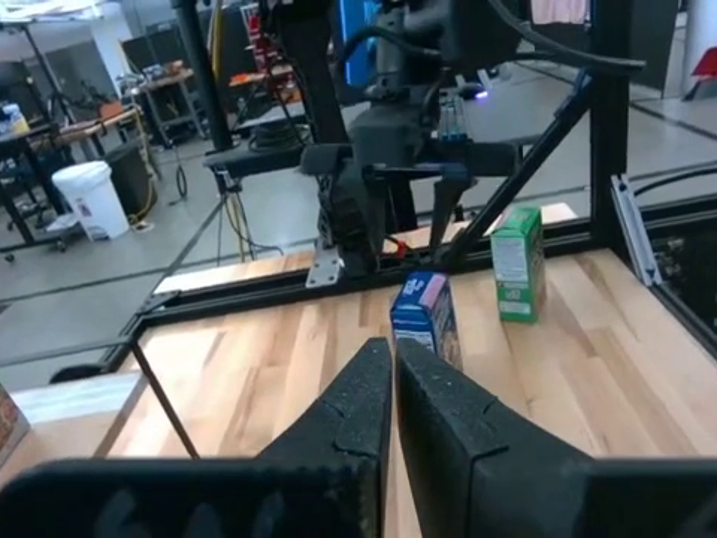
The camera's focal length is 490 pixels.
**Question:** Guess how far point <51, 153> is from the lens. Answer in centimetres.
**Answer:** 432.4 centimetres

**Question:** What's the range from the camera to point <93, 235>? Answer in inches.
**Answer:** 160.1 inches

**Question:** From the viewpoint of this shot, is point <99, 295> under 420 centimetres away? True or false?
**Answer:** true

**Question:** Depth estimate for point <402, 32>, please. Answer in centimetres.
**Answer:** 39.1 centimetres

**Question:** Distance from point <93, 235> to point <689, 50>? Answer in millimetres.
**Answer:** 5133 millimetres

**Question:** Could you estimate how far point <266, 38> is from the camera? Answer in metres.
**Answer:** 0.600 metres

